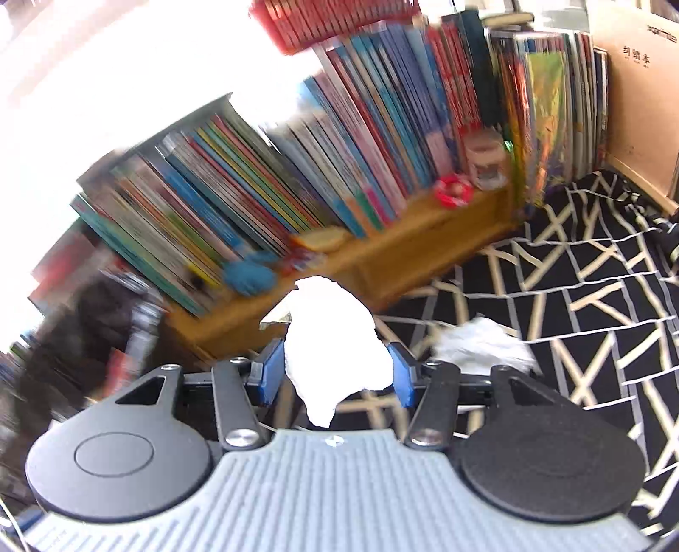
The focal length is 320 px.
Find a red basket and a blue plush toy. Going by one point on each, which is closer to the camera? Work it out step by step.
Red basket: at (296, 23), depth ~ 26.3 cm
Blue plush toy: at (248, 277), depth ~ 37.0 cm
Comparison: 26.3 < 37.0
Closer: red basket
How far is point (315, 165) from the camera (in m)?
0.318
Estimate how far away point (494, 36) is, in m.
0.258
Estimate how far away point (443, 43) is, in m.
0.284
